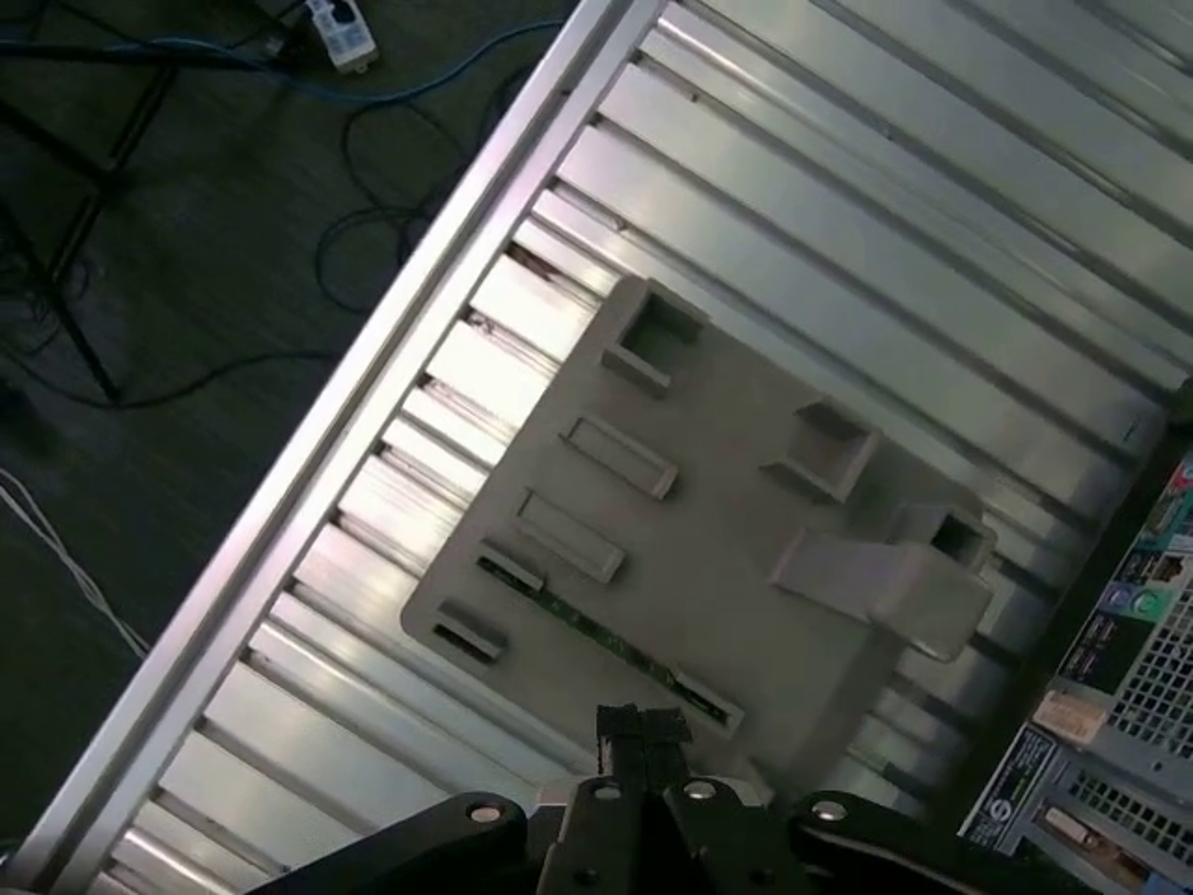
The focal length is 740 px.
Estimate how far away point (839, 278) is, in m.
0.38
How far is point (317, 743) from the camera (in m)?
0.36
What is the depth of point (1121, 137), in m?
0.38
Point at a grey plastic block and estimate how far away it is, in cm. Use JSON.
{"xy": [627, 592], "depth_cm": 35.8}
